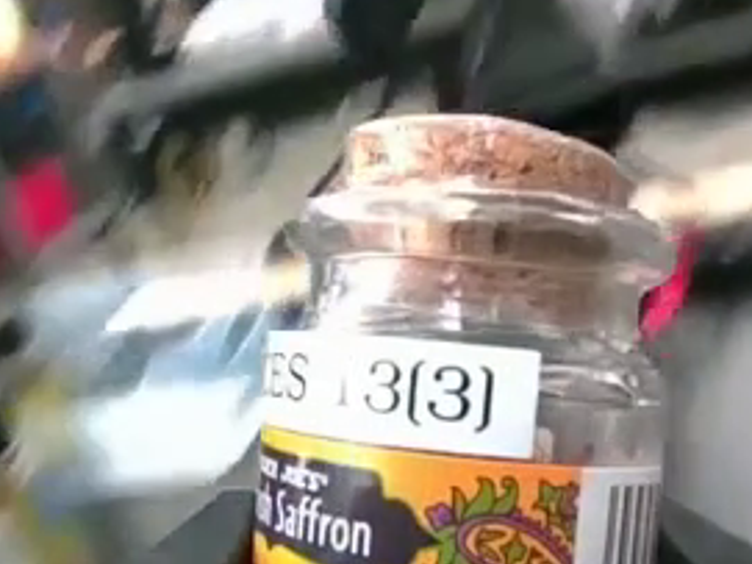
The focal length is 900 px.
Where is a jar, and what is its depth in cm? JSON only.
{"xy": [464, 393], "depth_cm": 7.7}
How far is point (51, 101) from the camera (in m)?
3.240
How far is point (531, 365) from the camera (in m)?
0.078
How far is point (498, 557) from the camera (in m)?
0.077
